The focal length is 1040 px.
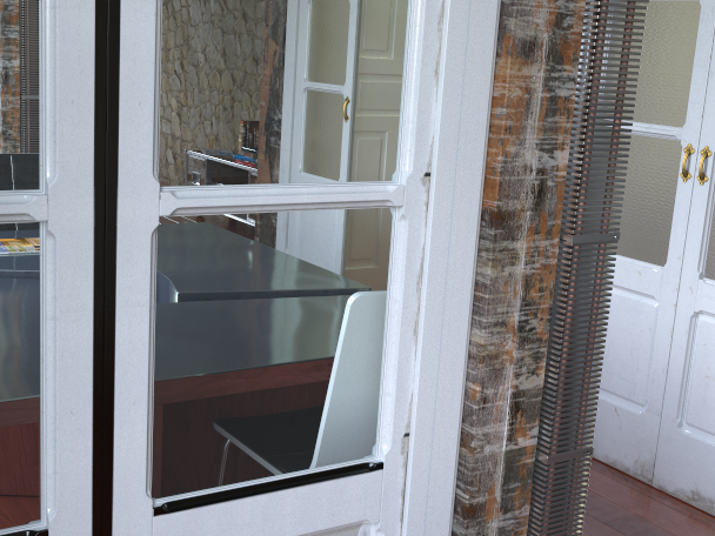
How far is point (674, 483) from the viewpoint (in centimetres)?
342

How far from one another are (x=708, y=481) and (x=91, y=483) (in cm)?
243

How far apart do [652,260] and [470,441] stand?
190 cm

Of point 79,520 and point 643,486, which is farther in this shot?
point 643,486

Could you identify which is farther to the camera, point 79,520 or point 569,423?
point 569,423

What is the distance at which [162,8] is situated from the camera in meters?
1.33

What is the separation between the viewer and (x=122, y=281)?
1.36 metres

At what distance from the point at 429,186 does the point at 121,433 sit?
595mm

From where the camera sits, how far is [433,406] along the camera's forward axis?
1.70 m

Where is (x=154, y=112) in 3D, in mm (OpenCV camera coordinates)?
(-263, -202, 1346)

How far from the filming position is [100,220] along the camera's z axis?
1.33 meters

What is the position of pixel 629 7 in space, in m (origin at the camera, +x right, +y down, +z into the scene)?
(0.44, -0.42, 1.71)

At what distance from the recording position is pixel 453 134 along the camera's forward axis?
1.61 m

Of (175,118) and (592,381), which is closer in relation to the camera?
(175,118)

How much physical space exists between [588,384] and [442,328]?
346 millimetres

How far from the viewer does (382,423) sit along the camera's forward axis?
1.68 meters

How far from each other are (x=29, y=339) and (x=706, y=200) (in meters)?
2.46

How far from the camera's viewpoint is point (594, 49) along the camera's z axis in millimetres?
1683

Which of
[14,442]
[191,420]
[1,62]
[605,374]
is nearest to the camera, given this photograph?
[1,62]

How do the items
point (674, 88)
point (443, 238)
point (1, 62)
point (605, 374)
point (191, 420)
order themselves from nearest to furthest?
point (1, 62)
point (191, 420)
point (443, 238)
point (674, 88)
point (605, 374)

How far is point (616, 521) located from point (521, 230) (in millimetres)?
1802

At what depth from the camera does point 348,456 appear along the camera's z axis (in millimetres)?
1660

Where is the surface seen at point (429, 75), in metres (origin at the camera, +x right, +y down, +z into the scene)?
(0.11, -0.29, 1.57)
